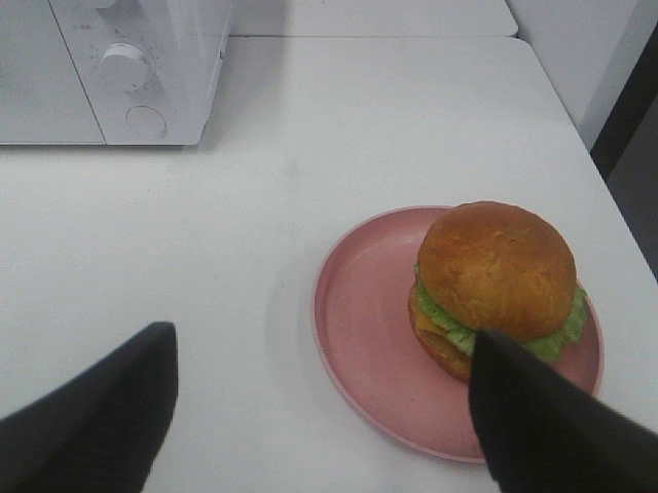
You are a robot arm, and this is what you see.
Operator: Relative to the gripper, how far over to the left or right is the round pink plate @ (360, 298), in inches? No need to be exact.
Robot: right 1
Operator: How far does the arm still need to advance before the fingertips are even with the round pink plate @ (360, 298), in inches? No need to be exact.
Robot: 10
